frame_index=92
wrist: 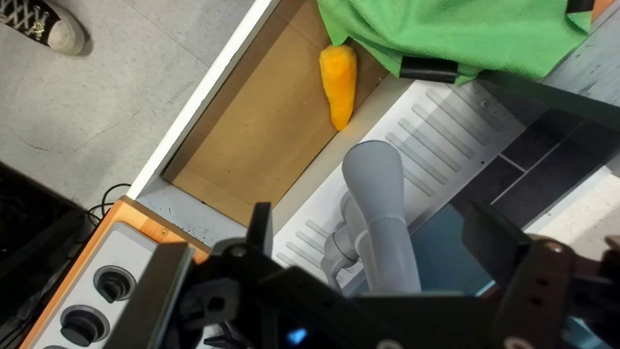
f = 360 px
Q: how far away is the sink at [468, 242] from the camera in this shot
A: About 15.7 centimetres.
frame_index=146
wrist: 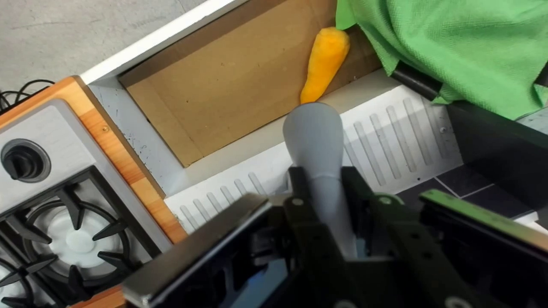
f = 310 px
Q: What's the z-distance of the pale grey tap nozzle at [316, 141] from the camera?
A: About 17.1 centimetres.
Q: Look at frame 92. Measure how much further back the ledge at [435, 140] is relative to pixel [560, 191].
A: About 8.5 centimetres.
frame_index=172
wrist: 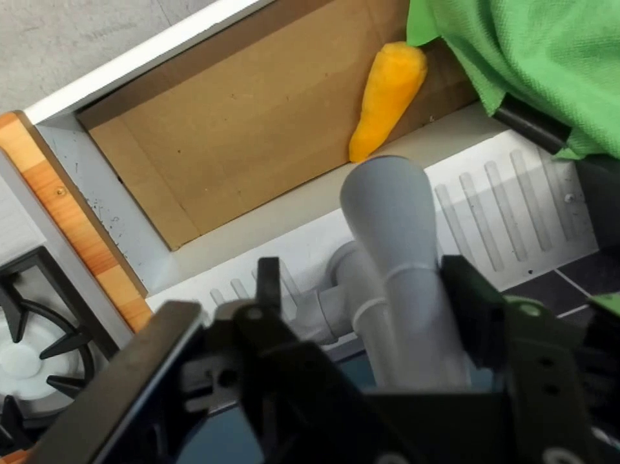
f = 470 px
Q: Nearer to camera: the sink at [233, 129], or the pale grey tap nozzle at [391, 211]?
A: The pale grey tap nozzle.
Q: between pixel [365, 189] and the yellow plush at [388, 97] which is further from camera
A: The yellow plush at [388, 97].
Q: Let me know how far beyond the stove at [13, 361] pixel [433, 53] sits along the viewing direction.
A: About 5.7 centimetres.
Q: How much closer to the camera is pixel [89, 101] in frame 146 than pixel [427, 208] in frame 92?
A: 6.4 centimetres.
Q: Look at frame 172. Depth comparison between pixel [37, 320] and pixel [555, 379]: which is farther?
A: Pixel [37, 320].
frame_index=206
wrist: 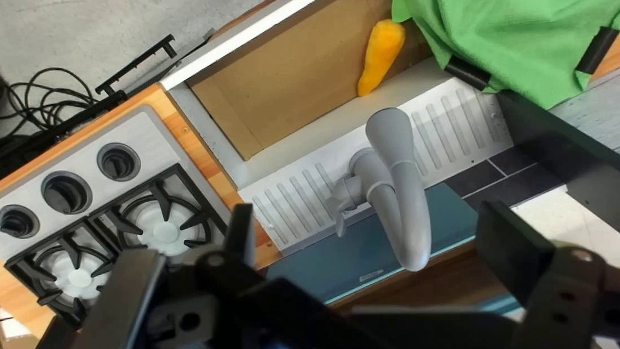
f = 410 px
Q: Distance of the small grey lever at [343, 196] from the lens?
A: About 45.8 centimetres.
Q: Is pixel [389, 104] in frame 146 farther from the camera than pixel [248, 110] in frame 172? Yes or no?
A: No.
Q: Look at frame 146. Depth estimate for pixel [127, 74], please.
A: About 39.2 centimetres.
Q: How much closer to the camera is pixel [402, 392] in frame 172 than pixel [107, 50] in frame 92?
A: 78.7 centimetres.
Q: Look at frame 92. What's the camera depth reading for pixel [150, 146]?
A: About 97.8 centimetres.
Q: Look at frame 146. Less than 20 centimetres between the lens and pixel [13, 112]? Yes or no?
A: No.
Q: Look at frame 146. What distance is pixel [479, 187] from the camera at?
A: About 31.5 centimetres.
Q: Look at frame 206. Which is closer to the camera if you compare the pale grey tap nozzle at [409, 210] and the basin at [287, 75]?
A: The pale grey tap nozzle.
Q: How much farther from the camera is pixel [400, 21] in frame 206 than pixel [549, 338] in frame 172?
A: 38.9 centimetres.
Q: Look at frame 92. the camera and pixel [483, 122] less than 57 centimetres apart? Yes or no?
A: Yes.
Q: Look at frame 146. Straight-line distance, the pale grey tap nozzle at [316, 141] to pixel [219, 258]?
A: About 9.4 centimetres.
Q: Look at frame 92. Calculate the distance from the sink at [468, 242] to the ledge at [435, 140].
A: About 21.9 centimetres.
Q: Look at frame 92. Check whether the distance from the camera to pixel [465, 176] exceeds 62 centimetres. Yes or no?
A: No.
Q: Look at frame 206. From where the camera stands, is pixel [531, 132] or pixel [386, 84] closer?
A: Pixel [531, 132].
